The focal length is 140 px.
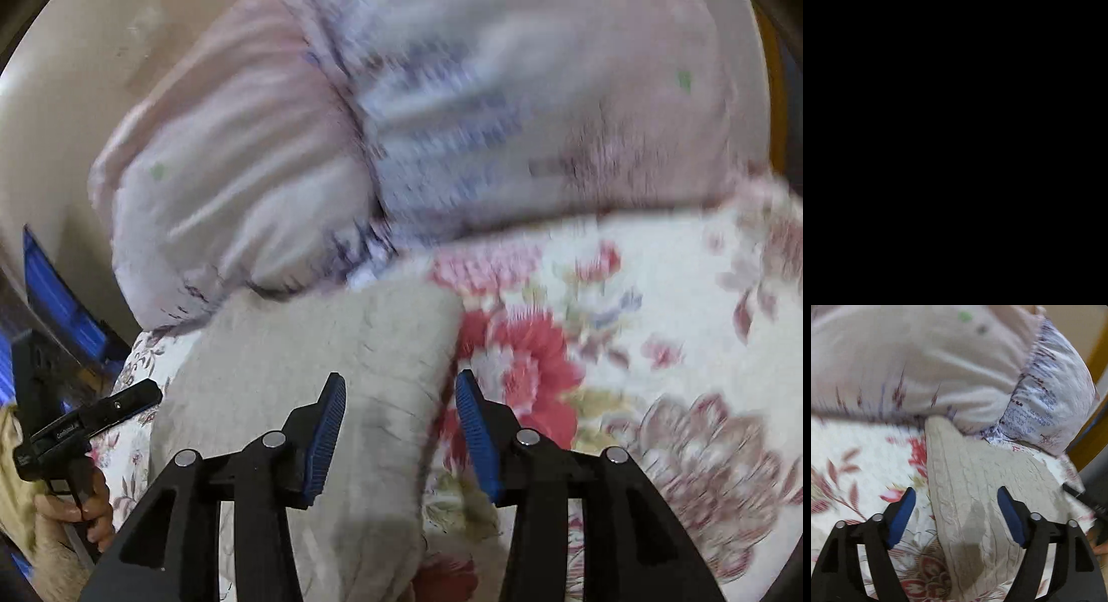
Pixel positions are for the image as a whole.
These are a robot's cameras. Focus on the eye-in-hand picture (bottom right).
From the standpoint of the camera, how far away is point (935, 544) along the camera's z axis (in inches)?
5.24

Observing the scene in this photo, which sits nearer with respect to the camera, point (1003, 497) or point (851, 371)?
point (1003, 497)

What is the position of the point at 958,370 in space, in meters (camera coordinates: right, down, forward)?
(0.000, -0.126, 0.189)

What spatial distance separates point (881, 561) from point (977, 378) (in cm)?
25.2

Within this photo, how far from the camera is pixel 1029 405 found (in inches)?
12.55

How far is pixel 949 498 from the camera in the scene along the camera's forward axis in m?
0.13

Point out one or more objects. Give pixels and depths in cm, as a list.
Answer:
- floral bedspread (843, 469): 13.8 cm
- pillows (911, 362): 15.2 cm

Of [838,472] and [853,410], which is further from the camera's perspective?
[853,410]

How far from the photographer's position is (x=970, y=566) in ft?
0.32

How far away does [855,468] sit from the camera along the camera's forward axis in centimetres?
14.9

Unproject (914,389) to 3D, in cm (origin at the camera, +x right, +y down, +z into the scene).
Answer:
(-6.7, -9.5, 18.5)

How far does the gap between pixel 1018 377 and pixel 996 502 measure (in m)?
0.28

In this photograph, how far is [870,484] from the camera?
0.15m

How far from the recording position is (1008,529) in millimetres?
129

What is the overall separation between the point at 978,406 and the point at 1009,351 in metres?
0.13

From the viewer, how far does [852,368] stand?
0.406ft

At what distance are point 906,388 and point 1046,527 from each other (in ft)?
0.72

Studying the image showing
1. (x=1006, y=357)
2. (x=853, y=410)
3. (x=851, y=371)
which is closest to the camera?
(x=851, y=371)
